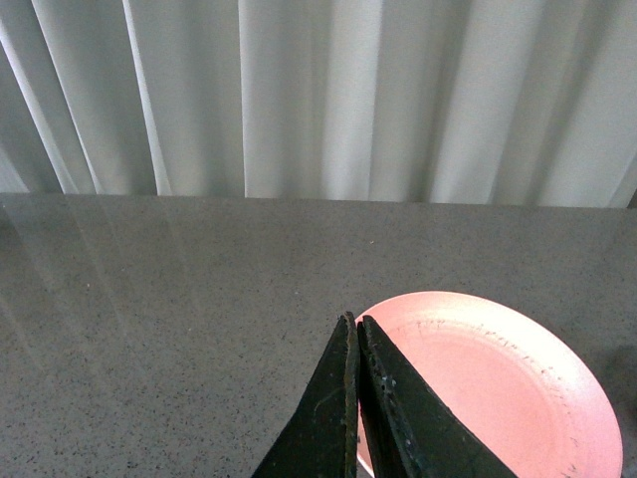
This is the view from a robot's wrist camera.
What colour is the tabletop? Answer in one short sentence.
The tabletop is dark grey.
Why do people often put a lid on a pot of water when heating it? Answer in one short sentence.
A lid keeps the heat in, so the water boils sooner.
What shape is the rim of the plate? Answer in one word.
Round
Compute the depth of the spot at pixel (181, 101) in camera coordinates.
0.582 m
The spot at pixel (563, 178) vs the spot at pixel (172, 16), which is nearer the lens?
the spot at pixel (172, 16)
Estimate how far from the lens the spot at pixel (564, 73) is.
0.546 m
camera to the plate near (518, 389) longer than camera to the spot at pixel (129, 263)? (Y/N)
N
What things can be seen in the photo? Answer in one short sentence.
A pink plate, a dark tabletop, a pale curtain and black gripper fingers are in view.
